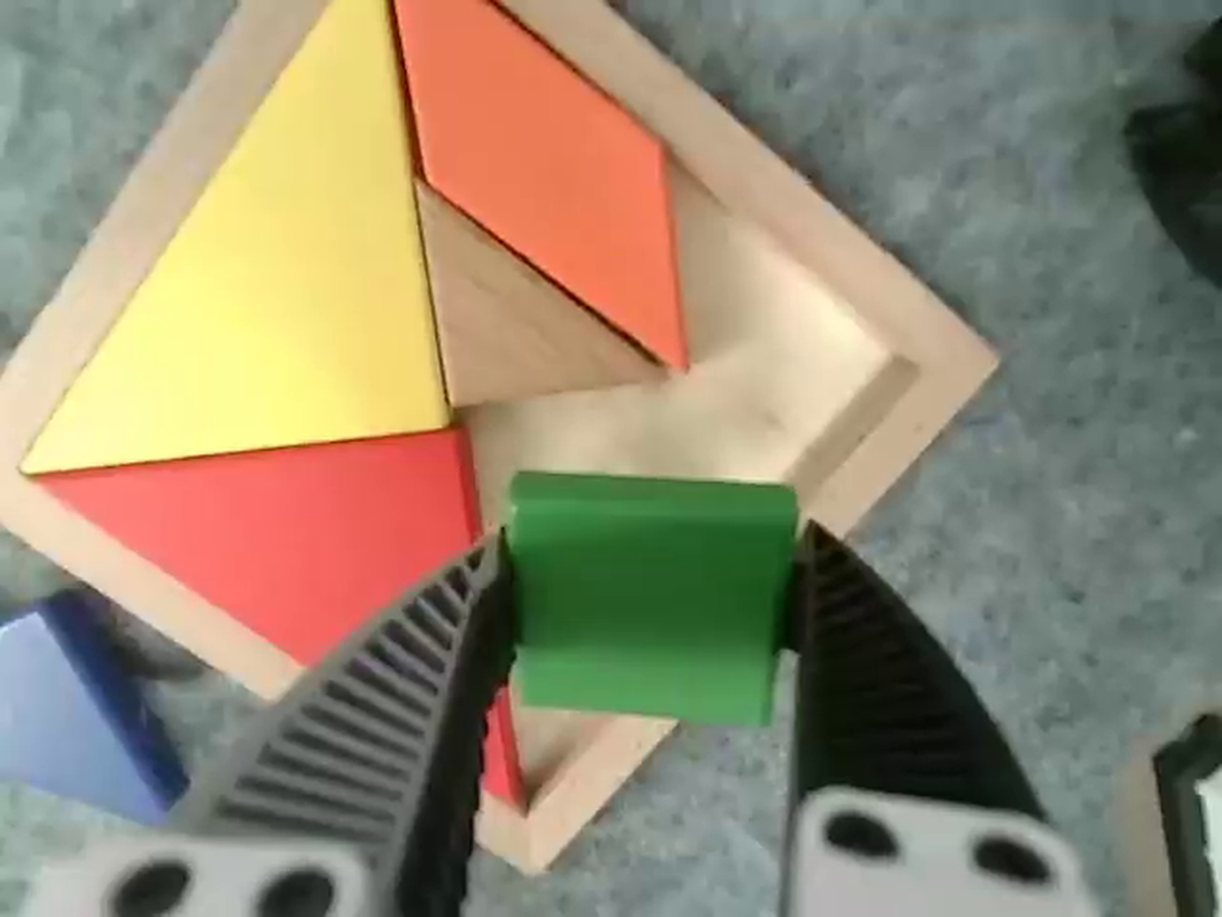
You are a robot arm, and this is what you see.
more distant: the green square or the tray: The tray
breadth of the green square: 3.4 centimeters
